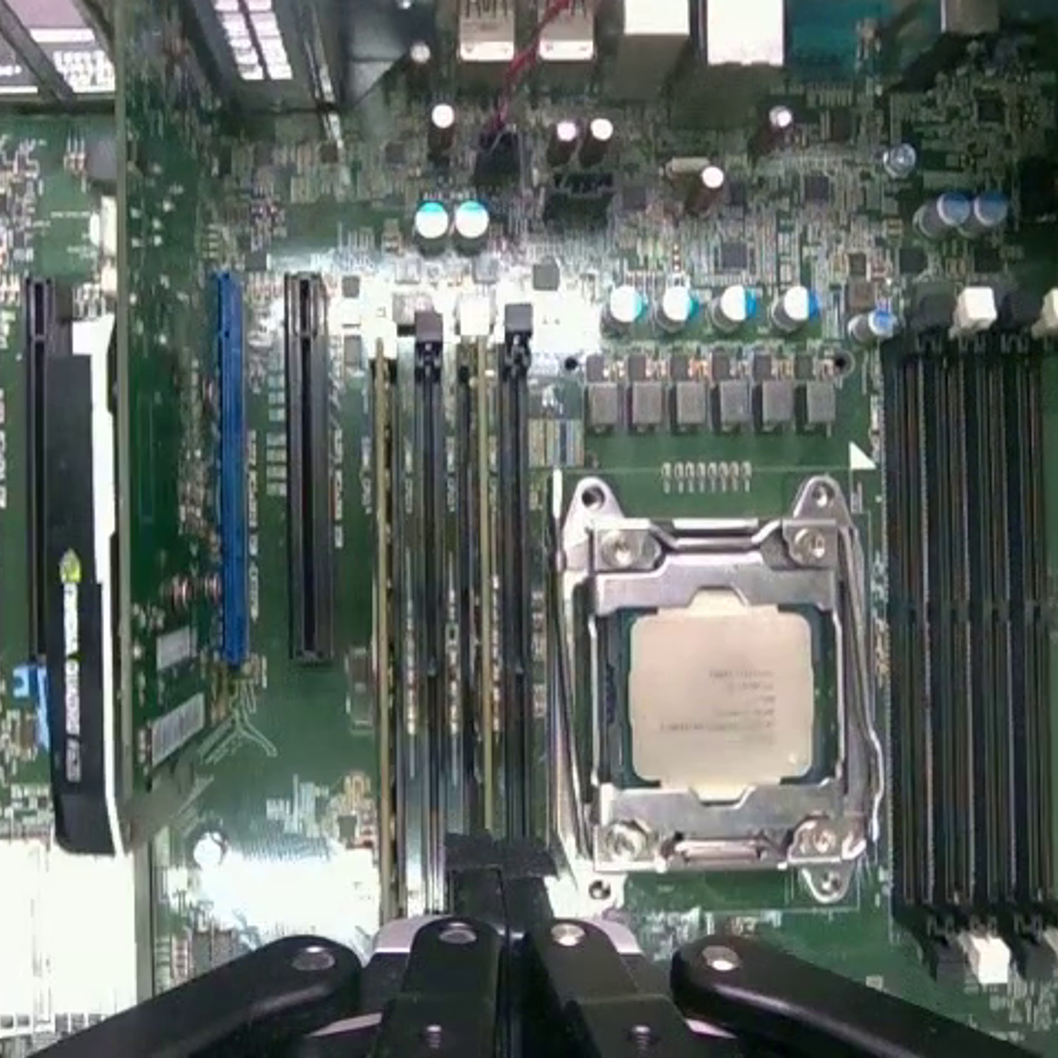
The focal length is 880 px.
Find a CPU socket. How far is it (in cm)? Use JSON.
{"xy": [719, 666], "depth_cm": 20.3}
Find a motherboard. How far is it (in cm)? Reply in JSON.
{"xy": [254, 508], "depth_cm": 20.9}
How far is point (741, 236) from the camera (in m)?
0.212
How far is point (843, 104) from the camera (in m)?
0.213
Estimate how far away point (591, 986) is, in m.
0.101
